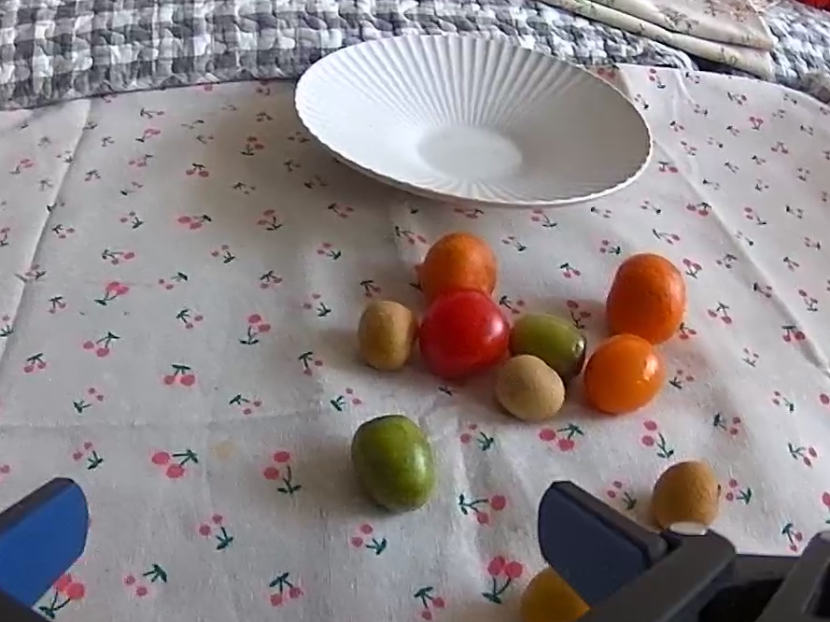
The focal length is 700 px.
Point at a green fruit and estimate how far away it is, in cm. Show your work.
Location: (395, 462)
Endpoints: (383, 415), (405, 511)
Size in pixels = sqrt((405 - 383)^2 + (511 - 415)^2) = 98 px
Real size: about 3.5 cm
Depth = focal length * real size / size in pixels = 700 * 3.5 / 98 = 25.0 cm
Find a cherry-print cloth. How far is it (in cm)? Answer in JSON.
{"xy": [136, 350], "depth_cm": 30.9}
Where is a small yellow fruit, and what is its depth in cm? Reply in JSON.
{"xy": [550, 599], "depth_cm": 20.2}
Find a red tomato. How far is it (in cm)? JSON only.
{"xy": [463, 331], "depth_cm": 28.1}
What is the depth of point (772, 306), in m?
0.321
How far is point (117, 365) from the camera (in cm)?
30.1
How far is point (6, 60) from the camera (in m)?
0.471
